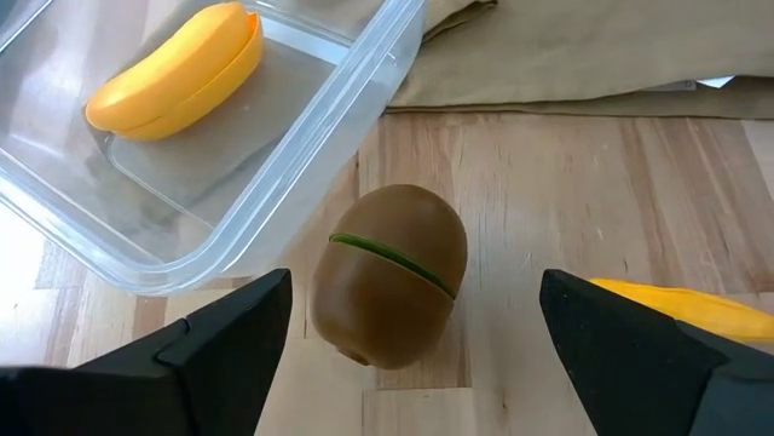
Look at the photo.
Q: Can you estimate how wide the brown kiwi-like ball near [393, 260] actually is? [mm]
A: Approximately 48 millimetres.
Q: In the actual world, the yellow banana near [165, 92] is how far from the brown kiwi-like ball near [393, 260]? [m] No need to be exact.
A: Approximately 0.14 metres.
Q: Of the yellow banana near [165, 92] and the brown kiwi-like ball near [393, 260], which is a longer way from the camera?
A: The yellow banana.
